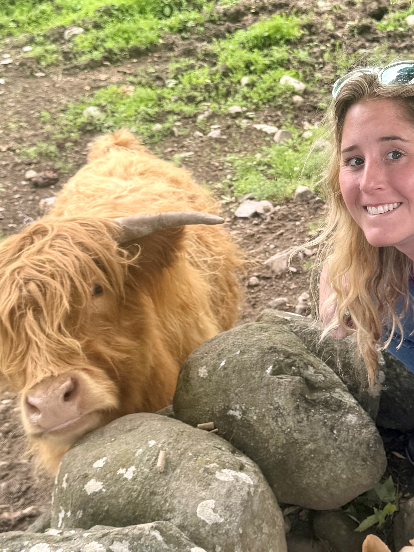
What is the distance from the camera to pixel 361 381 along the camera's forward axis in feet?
11.5

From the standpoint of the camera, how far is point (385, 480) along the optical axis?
3465mm

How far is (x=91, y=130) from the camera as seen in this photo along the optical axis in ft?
23.3

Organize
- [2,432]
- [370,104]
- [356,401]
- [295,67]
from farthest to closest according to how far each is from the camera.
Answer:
[295,67] > [2,432] > [356,401] > [370,104]

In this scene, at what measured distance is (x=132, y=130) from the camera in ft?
22.2

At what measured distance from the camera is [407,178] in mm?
2358

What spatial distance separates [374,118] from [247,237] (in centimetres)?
314

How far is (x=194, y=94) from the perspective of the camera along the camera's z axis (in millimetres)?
7245

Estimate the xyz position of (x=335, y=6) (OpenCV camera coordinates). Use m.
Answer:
(1.30, -2.72, 8.06)

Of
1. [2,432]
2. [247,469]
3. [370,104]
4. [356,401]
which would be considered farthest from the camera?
[2,432]

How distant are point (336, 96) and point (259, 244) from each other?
2.93m

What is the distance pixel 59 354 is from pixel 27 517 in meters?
1.07

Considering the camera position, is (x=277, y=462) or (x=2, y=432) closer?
(x=277, y=462)

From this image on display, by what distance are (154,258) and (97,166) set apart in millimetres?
1406

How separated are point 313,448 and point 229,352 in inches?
19.8

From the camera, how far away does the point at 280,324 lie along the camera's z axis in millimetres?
3549

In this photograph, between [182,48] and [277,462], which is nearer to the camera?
[277,462]

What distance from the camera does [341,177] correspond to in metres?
2.51

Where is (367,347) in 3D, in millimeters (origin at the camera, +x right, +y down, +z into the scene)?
(587, 257, 2947)

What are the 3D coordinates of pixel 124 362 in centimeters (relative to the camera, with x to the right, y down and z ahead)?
(-33, 35, 347)

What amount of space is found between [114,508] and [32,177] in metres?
4.23

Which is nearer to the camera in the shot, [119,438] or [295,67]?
[119,438]

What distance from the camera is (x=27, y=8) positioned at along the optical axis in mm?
9278
